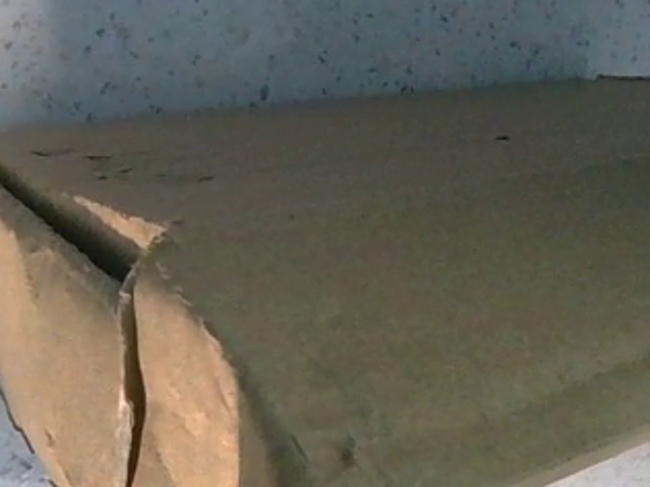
depth from camera for the point at (531, 38)
Reply in plain English.

The distance from the camera to the point at (531, 38) comes out to 35.9 cm.

How far away does the point at (527, 329) sit from the point where this was shot? Reply in plain English.

The point at (527, 329) appears at a camera distance of 11.6 cm.

Find the depth of the point at (377, 387). Reply in plain English.

The z-distance from the camera to the point at (377, 387) is 9.8 cm.

What is the distance between the camera and the point at (354, 305)? Reply in plain English.

In this image, the depth of the point at (354, 305) is roughly 11.2 cm.

